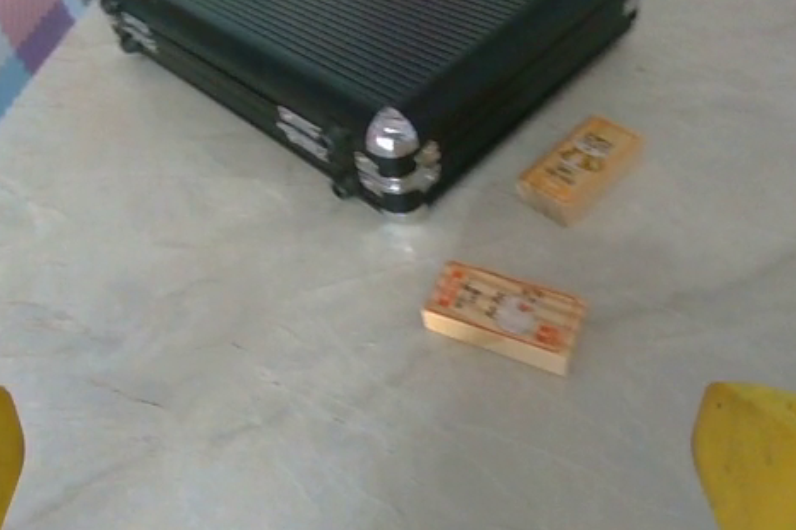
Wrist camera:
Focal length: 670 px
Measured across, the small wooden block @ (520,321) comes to 3.0 centimetres.
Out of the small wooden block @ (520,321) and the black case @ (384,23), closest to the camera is the small wooden block.
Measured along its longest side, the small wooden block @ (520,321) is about 5.8 centimetres.
